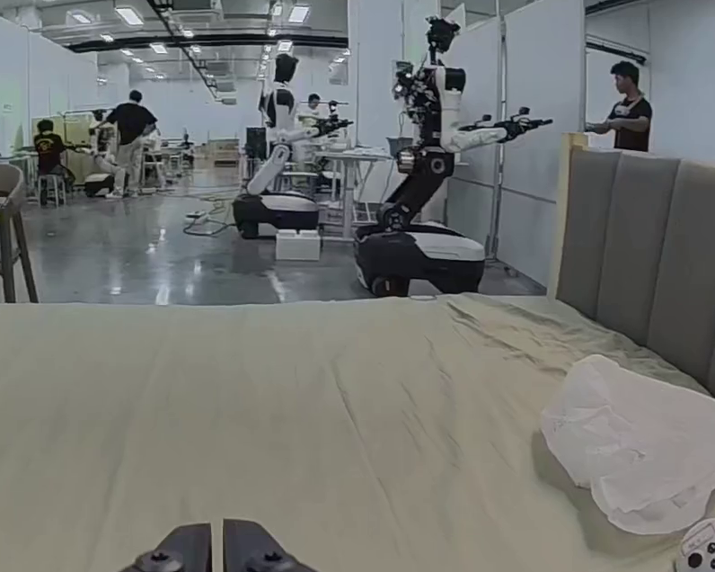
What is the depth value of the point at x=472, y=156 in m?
Approximately 3.95 m
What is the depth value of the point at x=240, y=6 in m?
Approximately 7.67 m
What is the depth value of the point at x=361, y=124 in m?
Approximately 6.04 m
